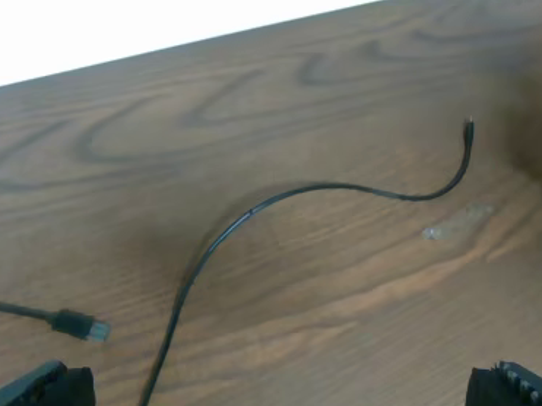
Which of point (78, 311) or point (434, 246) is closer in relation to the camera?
point (78, 311)

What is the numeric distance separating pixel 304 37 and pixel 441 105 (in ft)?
0.572

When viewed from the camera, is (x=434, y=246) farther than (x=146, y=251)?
Yes

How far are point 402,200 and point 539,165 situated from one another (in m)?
0.166

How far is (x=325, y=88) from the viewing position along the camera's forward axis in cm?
51.4

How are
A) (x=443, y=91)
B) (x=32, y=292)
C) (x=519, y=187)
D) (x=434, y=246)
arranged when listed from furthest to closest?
(x=443, y=91)
(x=519, y=187)
(x=434, y=246)
(x=32, y=292)

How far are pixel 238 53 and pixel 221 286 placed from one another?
0.275 meters

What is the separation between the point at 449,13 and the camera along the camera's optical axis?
2.003ft

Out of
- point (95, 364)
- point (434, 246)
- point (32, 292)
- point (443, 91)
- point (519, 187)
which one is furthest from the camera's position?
point (443, 91)

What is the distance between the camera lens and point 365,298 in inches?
15.35

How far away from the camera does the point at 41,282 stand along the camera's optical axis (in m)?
0.369

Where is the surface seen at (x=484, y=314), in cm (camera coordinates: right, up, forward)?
(18.1, -9.5, 39.3)

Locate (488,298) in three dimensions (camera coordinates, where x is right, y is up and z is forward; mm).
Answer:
(188, -83, 401)

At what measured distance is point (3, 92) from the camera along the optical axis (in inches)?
18.33

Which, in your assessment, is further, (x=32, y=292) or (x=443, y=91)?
(x=443, y=91)

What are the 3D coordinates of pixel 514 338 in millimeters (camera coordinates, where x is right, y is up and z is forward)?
(203, -113, 384)

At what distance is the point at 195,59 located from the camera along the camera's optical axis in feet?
1.696

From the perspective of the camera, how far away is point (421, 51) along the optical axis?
564mm

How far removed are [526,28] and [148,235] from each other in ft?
1.791

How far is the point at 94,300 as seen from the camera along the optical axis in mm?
367

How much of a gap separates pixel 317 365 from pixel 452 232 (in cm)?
18.1

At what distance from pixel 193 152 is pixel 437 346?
0.274 m

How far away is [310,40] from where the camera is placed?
0.554 metres
